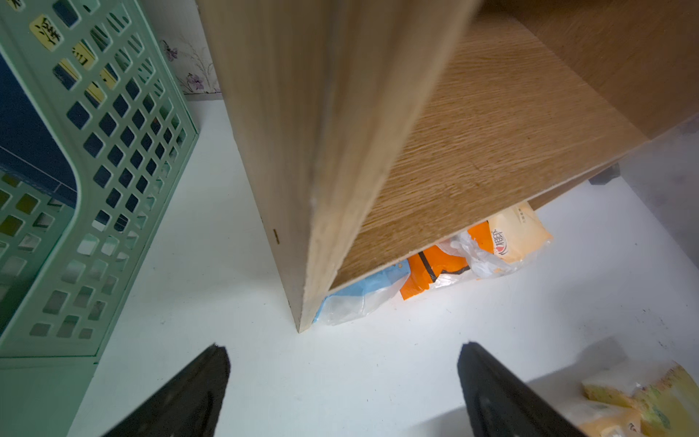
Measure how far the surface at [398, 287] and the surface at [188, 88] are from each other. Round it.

Somewhere around 16 inches.

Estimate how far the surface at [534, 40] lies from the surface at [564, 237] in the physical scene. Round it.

Straight line: 11 inches.

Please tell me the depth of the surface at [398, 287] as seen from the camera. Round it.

The camera is 9 inches from the surface at [398, 287].

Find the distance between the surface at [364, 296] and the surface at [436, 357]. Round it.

~5 inches

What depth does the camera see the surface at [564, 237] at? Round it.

Around 15 inches.

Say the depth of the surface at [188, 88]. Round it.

Depth: 15 inches.

